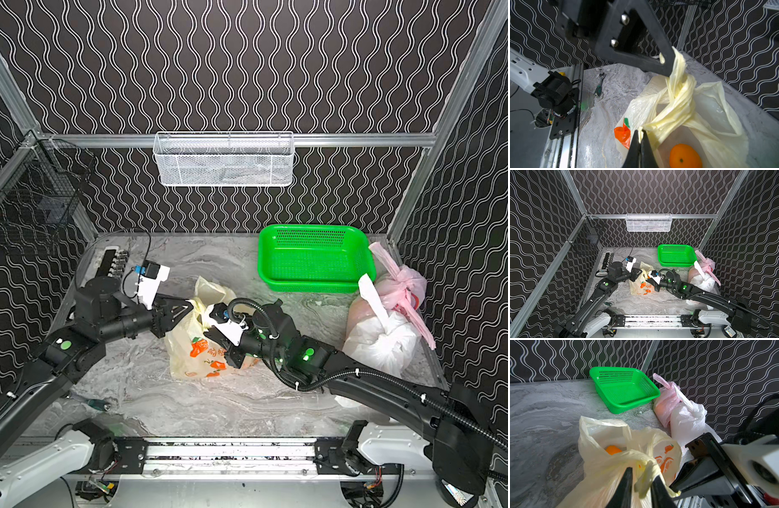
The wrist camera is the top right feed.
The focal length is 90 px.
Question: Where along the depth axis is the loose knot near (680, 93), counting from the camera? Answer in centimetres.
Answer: 9.7

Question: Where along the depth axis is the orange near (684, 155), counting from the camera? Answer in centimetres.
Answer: 23.4

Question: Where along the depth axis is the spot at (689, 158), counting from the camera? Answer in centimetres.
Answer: 23.0

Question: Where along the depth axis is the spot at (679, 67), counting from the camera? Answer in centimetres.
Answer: 8.7

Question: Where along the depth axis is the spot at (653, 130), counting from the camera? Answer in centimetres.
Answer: 9.1

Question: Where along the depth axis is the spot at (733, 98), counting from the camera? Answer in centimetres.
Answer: 43.1

